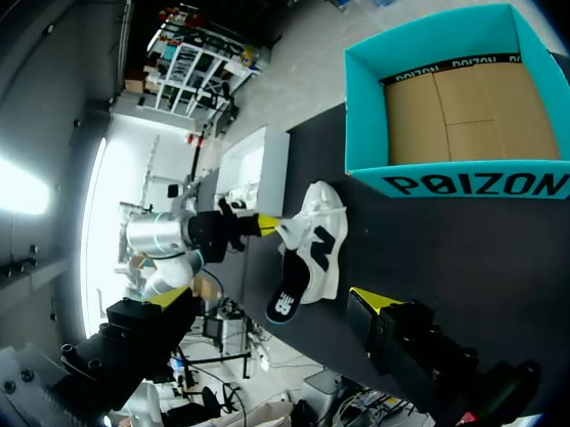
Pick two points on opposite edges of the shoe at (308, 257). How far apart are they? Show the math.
Real span ≈ 28.0 cm
Endpoints: (302, 303), (319, 181)
Apparent span = sqrt((319 - 302)^2 + (303 - 181)^2) = 123 px
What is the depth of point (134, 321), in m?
0.067
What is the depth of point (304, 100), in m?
1.979
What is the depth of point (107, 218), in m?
3.739
